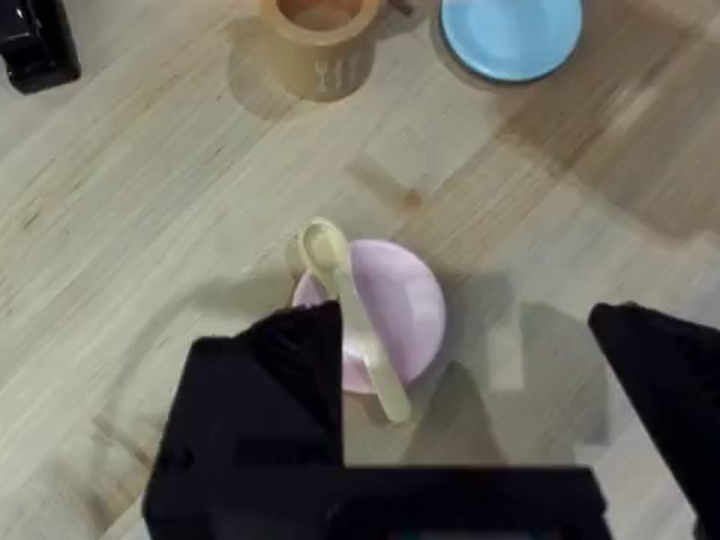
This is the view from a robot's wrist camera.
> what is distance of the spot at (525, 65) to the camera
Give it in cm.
31.2
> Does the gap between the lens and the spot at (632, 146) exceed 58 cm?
No.
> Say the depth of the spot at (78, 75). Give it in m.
0.302
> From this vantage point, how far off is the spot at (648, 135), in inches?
12.6
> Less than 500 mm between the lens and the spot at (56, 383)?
Yes.
